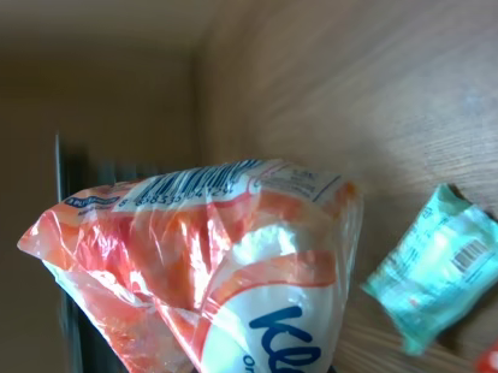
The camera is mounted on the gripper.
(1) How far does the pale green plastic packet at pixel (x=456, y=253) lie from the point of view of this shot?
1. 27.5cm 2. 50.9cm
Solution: 1
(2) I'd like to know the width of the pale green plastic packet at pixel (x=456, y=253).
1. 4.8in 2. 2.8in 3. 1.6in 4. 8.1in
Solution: 2
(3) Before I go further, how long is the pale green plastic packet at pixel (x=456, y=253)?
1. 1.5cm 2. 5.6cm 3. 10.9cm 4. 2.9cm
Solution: 3
